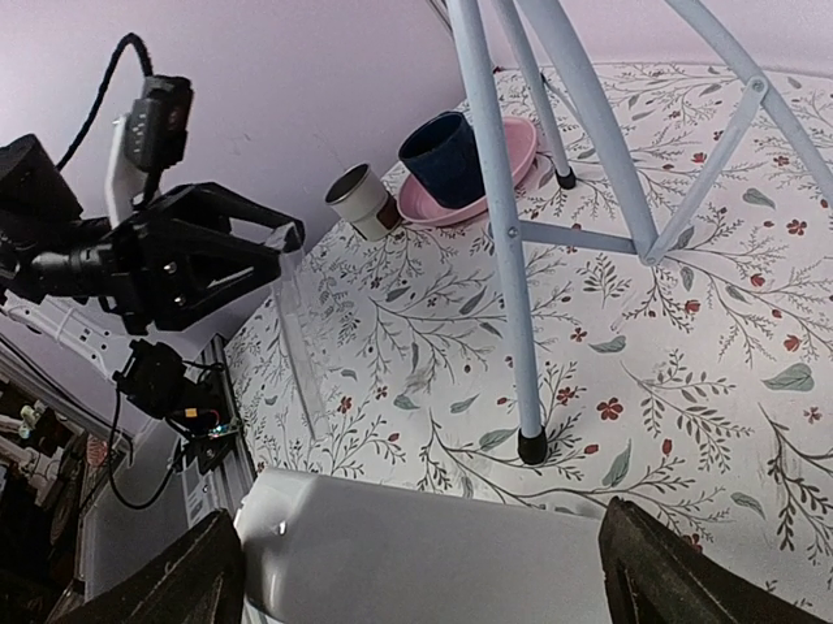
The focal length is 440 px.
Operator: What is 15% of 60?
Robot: 15% of 60 is 9.
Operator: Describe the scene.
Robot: A camera on a gripper looks over a pale surface patterned with leafy vines and small red flowers. Light blue-grey legs with black tips stand on it, with a pink dish, a dark cup and a smaller light-coloured cup behind them. At the left is a black robotic gripper with cables, and parts of the camera's own gripper show along the bottom edge.
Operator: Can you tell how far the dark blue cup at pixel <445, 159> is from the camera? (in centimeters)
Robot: Roughly 45.2 cm from the viewpoint.
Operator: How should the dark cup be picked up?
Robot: Grip it gently by its sides or rim and lift it straight up, keeping clear of the nearby legs.
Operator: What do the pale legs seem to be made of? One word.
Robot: Metal
